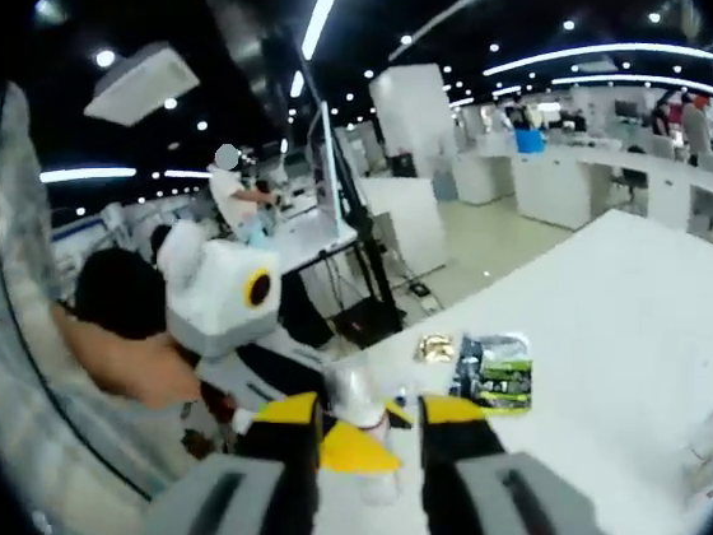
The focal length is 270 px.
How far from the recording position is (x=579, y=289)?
1.286 ft

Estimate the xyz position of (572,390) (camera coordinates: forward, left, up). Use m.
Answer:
(0.236, -0.282, -0.160)

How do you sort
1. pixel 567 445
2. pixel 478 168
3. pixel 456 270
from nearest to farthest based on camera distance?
pixel 567 445 < pixel 456 270 < pixel 478 168

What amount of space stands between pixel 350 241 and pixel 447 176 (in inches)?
150.59

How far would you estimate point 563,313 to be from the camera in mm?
361

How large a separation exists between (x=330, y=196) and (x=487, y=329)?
362mm

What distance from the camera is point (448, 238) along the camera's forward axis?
2.613m

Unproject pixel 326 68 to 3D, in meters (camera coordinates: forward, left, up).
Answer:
(3.351, 0.518, 3.165)

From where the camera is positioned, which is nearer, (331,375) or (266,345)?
(331,375)

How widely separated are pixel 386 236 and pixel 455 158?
2114 mm

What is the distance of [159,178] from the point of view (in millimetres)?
4202

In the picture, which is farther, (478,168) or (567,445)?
(478,168)

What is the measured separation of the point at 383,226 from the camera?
2012mm

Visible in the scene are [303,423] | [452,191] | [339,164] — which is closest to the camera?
[303,423]

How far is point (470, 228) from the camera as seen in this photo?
8.881 ft

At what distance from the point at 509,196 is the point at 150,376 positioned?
13.363 feet

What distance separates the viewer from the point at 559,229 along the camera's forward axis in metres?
2.051

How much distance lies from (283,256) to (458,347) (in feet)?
1.205

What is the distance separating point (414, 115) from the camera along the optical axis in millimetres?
3743

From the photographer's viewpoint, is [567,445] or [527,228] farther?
[527,228]

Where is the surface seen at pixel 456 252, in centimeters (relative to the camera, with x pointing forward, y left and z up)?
(230.0, -90.3, 13.8)

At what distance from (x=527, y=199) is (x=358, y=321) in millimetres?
2199

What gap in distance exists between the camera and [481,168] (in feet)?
10.077
